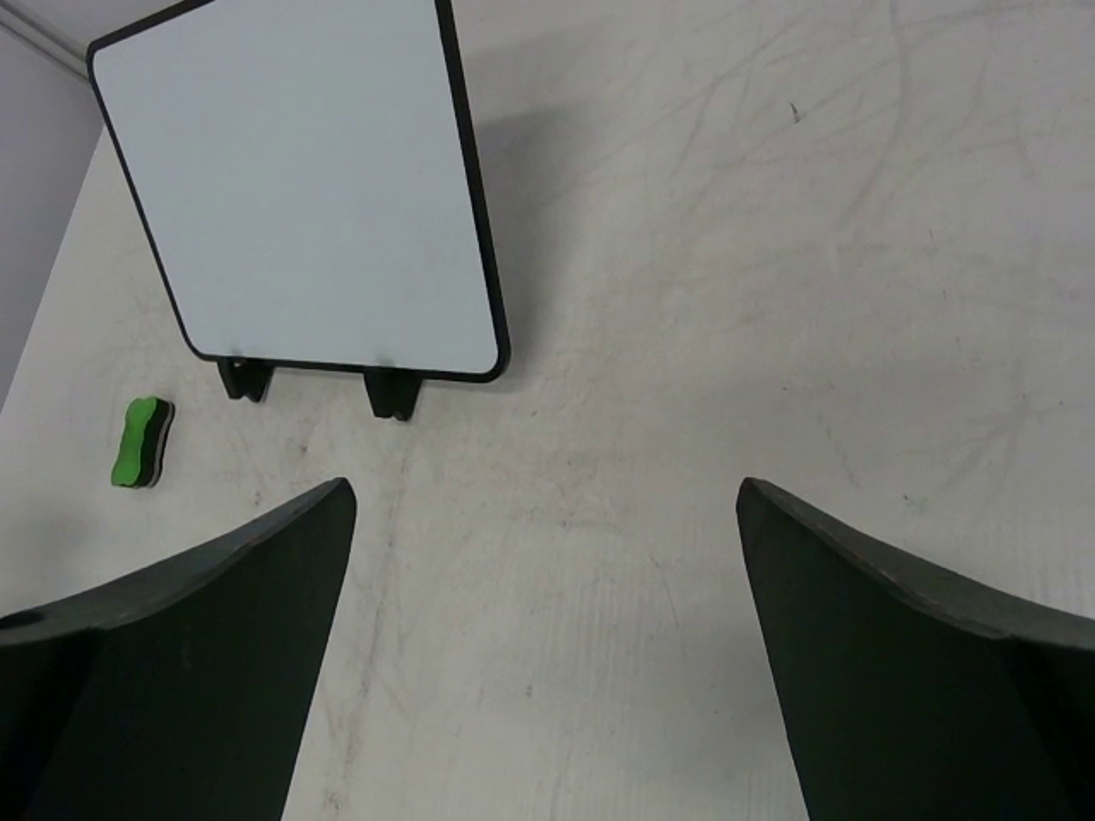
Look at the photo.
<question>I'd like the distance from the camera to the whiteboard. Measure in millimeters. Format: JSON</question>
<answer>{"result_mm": 361}</answer>
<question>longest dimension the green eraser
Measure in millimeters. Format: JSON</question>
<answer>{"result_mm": 70}</answer>
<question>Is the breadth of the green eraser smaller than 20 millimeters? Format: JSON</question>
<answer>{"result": false}</answer>
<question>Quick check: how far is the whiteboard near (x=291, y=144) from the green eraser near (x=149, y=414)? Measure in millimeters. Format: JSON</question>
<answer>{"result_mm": 273}</answer>
